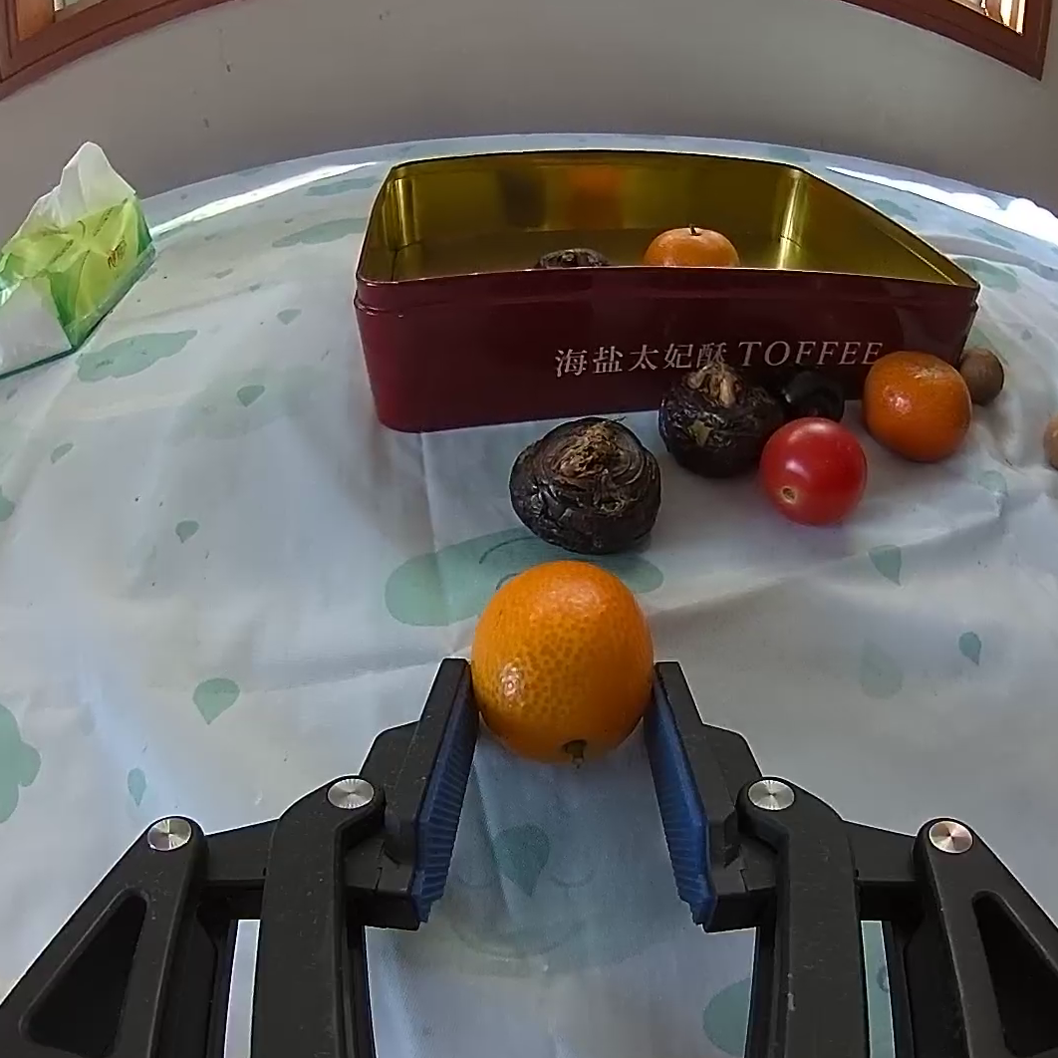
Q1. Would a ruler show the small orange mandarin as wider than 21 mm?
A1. yes

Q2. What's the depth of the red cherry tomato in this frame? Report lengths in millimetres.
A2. 151 mm

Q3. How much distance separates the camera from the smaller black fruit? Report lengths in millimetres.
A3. 182 mm

